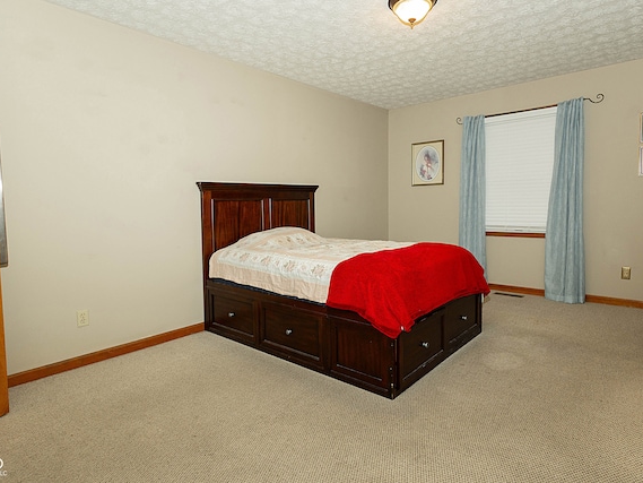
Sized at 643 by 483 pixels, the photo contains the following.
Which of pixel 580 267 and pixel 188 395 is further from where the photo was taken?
pixel 580 267

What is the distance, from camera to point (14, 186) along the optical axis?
2.61 metres

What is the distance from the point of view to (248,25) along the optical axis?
10.3 feet

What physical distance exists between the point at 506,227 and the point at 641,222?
136cm

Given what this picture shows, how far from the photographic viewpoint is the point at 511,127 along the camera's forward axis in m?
4.94

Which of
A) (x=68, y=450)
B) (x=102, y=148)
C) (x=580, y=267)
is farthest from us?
(x=580, y=267)

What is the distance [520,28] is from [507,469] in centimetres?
319

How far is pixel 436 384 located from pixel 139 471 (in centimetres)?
172

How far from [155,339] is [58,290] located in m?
0.85

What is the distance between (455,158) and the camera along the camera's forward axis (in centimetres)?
540

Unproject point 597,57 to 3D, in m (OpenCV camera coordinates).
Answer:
(2.72, -1.81, 3.90)

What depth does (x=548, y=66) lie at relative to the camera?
4.13 m

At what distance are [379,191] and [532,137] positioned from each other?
2.09 meters

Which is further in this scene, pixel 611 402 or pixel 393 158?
pixel 393 158

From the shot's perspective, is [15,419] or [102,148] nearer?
[15,419]

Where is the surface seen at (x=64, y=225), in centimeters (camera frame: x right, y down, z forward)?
(-180, -11, 285)

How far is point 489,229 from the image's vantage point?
522 cm

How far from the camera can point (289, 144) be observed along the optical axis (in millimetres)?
4530

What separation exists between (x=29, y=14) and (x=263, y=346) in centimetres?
277

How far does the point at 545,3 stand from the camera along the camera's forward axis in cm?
283

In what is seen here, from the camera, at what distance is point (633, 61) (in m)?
4.03

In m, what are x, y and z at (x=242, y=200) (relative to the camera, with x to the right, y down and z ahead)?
(-0.77, -0.40, 3.93)

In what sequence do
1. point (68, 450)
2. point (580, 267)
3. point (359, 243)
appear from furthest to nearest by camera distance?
1. point (580, 267)
2. point (359, 243)
3. point (68, 450)
